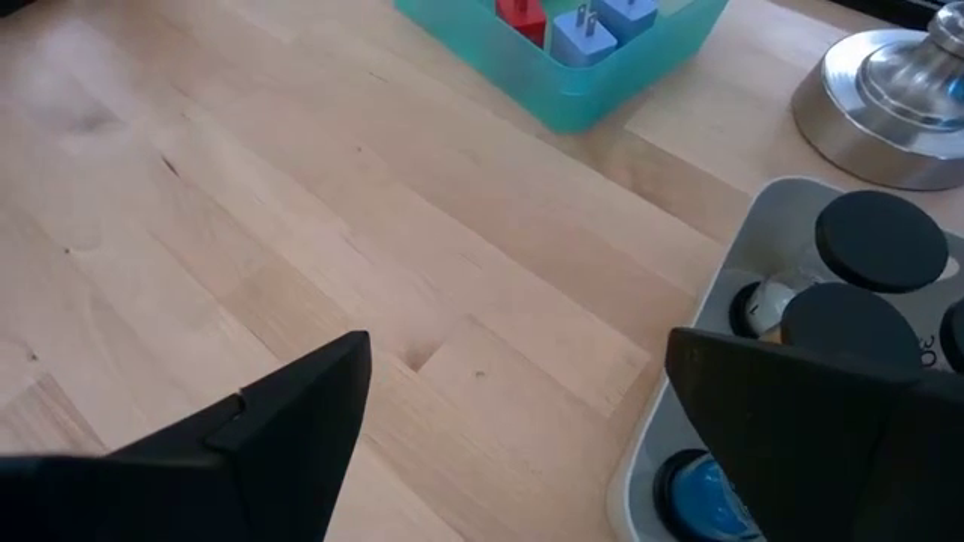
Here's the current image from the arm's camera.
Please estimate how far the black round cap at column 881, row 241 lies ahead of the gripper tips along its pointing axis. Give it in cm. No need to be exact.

9

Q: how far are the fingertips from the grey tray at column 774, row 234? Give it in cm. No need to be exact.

21

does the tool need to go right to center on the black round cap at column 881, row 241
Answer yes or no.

Yes

